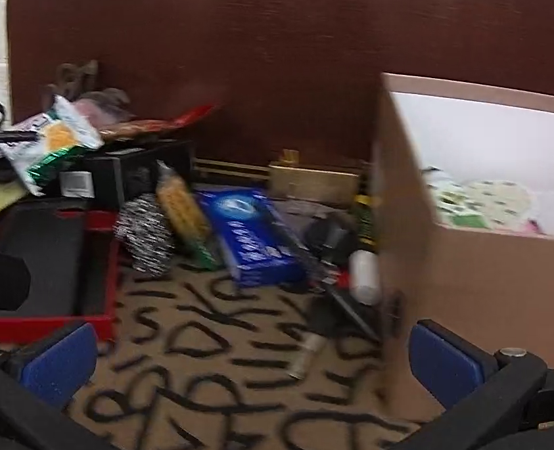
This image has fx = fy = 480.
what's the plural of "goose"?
the plural of "goose" is "geese".
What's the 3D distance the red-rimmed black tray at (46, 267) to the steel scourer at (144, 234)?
7.2 cm
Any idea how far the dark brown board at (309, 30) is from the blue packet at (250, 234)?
19.6 cm
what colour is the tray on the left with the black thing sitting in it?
it's red.
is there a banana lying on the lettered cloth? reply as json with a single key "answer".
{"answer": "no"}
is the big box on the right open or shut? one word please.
open
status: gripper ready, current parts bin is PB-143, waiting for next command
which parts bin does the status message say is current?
the current parts bin is PB-143.
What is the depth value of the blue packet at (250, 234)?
35.6 cm
